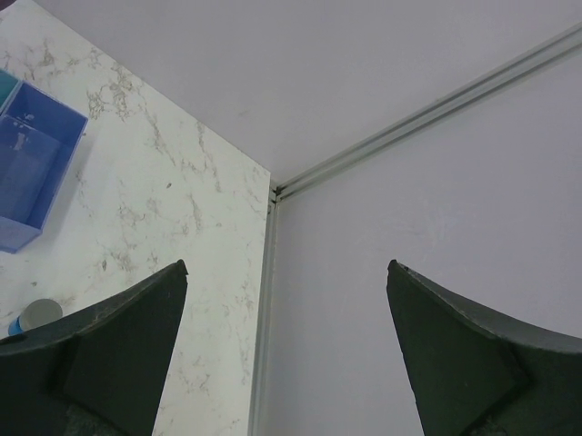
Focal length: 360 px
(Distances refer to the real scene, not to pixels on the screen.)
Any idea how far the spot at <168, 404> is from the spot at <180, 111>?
around 19.4 inches
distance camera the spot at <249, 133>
around 28.3 inches
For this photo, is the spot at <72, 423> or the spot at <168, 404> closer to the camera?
the spot at <72, 423>
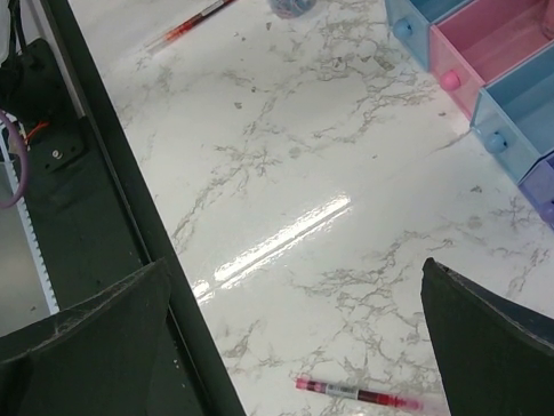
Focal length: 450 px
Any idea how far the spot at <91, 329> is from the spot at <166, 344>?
around 15.6 inches
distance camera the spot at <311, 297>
around 17.2 inches
